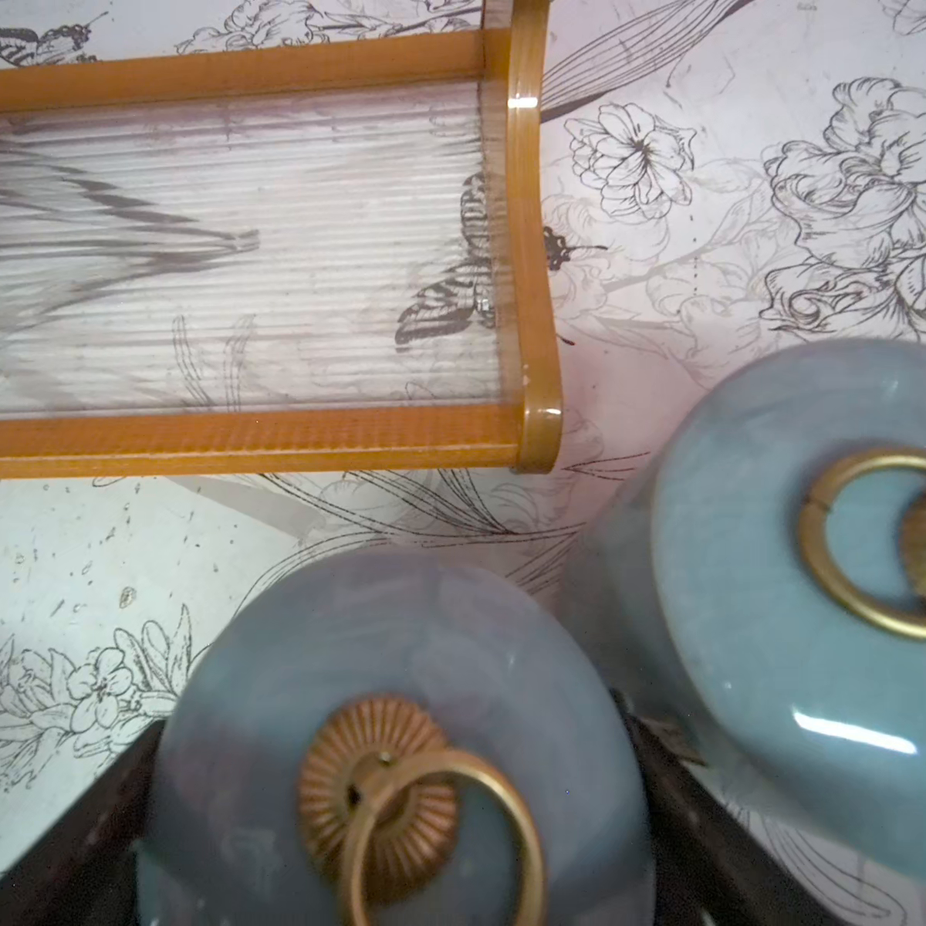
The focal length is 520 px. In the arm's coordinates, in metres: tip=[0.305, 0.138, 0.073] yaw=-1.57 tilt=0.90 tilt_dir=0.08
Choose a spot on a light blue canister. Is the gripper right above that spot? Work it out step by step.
Light blue canister: pixel (921, 718)
Spot straight below the gripper: (394, 751)
Offset right in the image ≈ 0.070 m
Offset up in the image ≈ 0.006 m
Image right, in the arm's axes = (cos(yaw), sin(yaw)) = (cos(-1.57), sin(-1.57)) = (0.001, -1.000)
Image up, in the arm's axes = (-sin(yaw), cos(yaw)) = (1.000, 0.001)
Move = offset right * image right + offset up * image up = 0.070 * (0.001, -1.000) + 0.006 * (1.000, 0.001) = (0.006, -0.070) m
Target = tip + move = (0.305, 0.138) + (0.006, -0.070) = (0.311, 0.068) m
Length of the move = sqrt(0.006^2 + (-0.070)^2) = 0.070 m
Lined up (within 0.02 m)? 0.070 >= 0.02, so no
